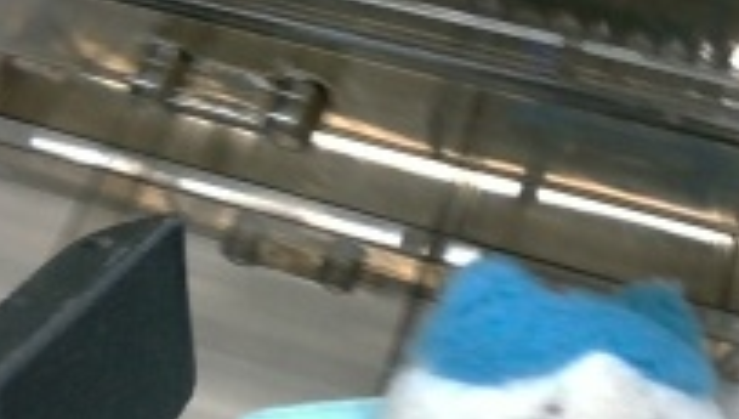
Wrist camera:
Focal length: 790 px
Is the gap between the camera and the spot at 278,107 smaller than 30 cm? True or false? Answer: true
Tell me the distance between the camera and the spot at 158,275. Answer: 8.5 cm
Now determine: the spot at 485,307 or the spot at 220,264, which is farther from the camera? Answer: the spot at 220,264
